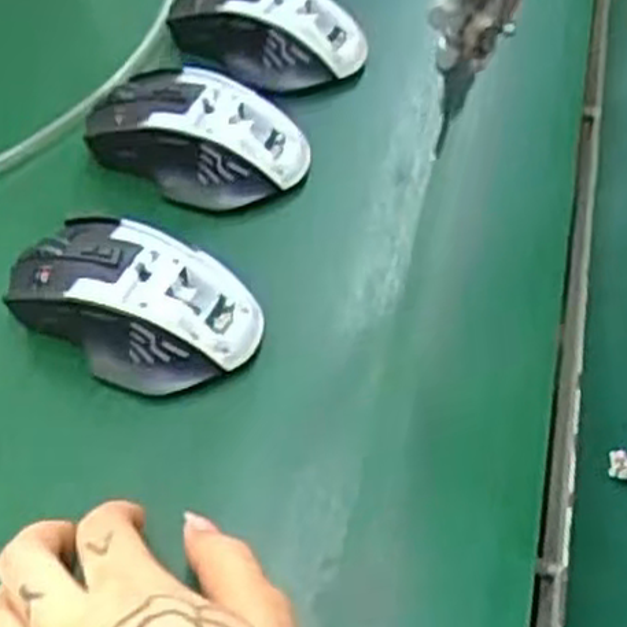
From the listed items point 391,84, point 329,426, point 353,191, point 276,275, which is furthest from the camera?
point 391,84

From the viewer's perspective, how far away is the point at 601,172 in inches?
20.64

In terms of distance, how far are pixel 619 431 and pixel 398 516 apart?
95 millimetres

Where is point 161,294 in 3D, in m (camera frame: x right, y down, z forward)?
(-0.065, -0.008, 0.427)

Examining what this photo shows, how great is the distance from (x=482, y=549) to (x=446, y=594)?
24mm

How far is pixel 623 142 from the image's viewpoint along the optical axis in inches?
21.18

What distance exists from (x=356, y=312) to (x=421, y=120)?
5.56 inches

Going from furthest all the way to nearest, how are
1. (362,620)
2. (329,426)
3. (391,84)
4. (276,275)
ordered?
(391,84) → (276,275) → (329,426) → (362,620)

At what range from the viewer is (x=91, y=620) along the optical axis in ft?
0.962

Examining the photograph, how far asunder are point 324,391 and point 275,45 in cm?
22.6

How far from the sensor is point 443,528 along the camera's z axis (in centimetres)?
39.2

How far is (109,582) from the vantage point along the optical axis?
0.983ft

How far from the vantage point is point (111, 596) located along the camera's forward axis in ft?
0.968

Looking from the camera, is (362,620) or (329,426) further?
(329,426)

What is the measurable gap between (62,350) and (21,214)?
113 mm

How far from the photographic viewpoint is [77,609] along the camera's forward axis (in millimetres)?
299

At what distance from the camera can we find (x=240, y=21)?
0.563 m

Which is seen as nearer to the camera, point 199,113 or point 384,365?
point 384,365

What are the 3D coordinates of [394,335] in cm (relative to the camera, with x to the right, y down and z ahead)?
(3.6, 1.0, 46.0)

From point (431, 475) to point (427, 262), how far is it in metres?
0.126

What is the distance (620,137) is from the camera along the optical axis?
1.773 ft

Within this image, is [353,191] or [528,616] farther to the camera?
[353,191]

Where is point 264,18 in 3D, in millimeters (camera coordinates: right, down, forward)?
(-28, -163, 565)
